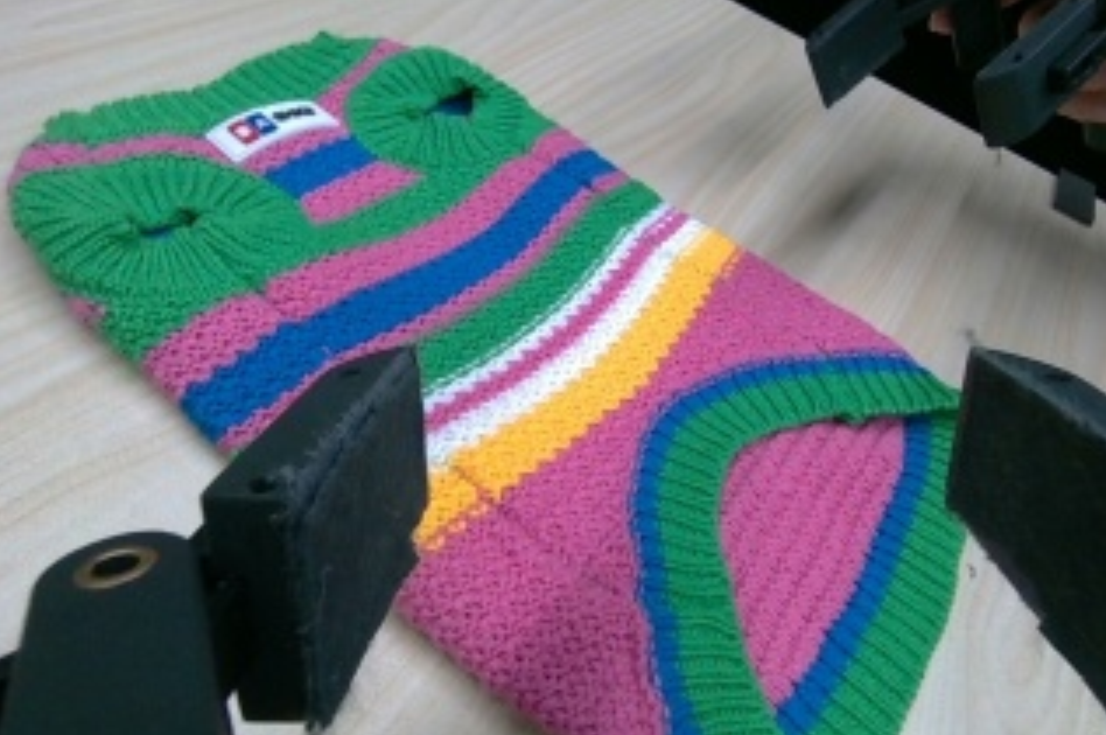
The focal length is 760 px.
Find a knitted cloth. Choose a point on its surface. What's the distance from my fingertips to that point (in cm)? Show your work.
Where the fingertips would meet: at (688, 397), depth ≈ 11.4 cm
Knitted cloth: at (680, 579), depth ≈ 16.9 cm
Forward = object depth − fingertip depth = 16.9 − 11.4 = 5.5 cm
Right of the fingertips ≈ 0.3 cm
Down from the fingertips ≈ 4.4 cm
Straight-line distance = √(forward² + right² + down²) = √(5.5² + 0.3² + 4.4²) = 7.0 cm
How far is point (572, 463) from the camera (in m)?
0.183
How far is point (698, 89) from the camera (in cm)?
34.7
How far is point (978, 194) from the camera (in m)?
0.356
